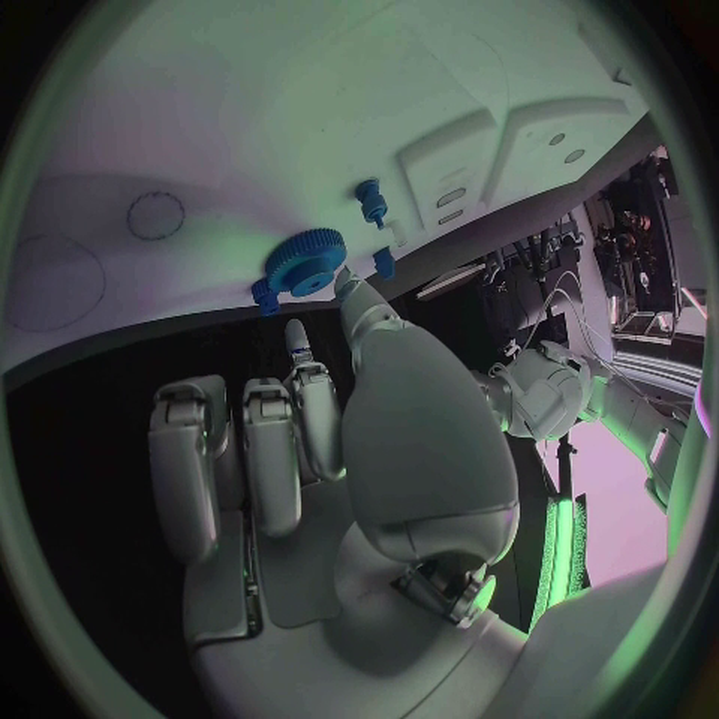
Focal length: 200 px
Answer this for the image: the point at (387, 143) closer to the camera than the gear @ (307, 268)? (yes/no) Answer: yes
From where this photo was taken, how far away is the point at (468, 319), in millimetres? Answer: 2055 millimetres
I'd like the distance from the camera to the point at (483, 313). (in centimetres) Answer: 198.9 centimetres
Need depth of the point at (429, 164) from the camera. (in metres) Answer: 0.081 metres
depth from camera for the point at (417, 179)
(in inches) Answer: 3.6 inches
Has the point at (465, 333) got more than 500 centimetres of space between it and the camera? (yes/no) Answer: no
